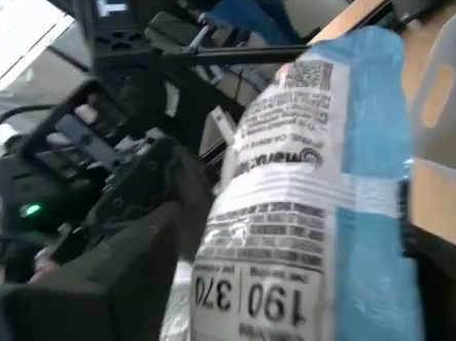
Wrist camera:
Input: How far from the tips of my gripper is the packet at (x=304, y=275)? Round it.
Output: 2 inches
